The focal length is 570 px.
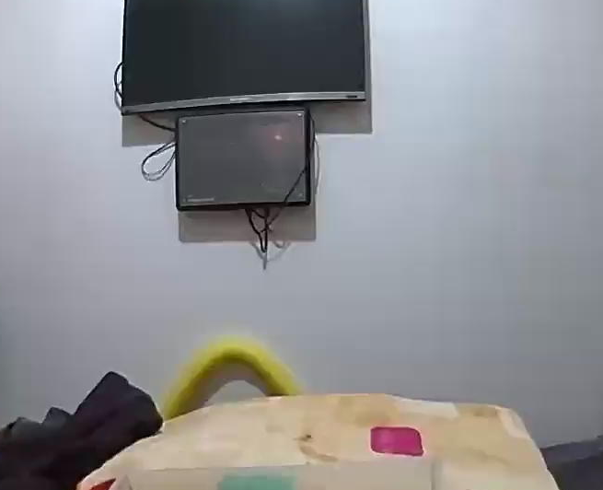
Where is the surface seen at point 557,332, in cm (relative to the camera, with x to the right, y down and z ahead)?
(81.5, 24.6, 167.7)

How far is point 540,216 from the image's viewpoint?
1.666 meters

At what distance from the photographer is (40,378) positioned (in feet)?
5.769

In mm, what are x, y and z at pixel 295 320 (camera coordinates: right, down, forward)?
(-17, 229, 1714)

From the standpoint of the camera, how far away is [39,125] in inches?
68.03

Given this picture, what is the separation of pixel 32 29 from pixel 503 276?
1.750 metres

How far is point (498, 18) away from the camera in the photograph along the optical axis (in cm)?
165.0

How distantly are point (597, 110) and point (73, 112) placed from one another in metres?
1.663

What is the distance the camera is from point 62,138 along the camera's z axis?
1.727 meters

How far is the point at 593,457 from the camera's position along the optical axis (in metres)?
1.467

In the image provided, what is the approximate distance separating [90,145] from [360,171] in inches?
33.14

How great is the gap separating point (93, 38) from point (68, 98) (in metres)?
0.214

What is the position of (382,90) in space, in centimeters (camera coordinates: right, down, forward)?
(23.7, -47.4, 167.7)

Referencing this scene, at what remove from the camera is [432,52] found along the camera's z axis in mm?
1664

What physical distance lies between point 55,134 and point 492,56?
1.384m

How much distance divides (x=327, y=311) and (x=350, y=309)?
70 millimetres

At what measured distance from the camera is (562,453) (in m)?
1.568

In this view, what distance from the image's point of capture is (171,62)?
1.635 metres
